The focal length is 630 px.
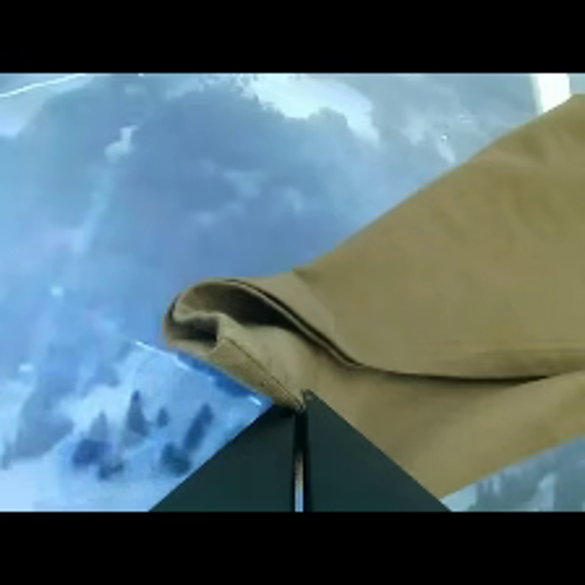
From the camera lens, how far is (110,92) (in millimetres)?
344

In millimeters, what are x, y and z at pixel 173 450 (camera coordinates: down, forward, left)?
(73, 309, 49)

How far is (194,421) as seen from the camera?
0.316 metres

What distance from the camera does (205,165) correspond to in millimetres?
349

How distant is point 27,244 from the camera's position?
1.030ft

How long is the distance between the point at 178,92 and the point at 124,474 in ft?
0.684

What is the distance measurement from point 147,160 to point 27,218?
0.070 meters

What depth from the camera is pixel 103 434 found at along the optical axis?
0.990 feet

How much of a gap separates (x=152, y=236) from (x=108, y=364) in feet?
0.236

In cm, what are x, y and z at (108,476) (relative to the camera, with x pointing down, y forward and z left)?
(8.2, 29.7, 7.8)

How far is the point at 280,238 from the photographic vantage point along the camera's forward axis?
13.93 inches

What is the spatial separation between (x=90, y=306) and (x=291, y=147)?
148mm

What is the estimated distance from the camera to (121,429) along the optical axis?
305 millimetres

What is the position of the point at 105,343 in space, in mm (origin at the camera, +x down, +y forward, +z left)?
(20, 313, 83)

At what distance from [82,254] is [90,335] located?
1.67 inches

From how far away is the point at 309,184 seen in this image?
36.6 cm

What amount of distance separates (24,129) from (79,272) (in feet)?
0.268

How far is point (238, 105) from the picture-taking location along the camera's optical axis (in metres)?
0.363
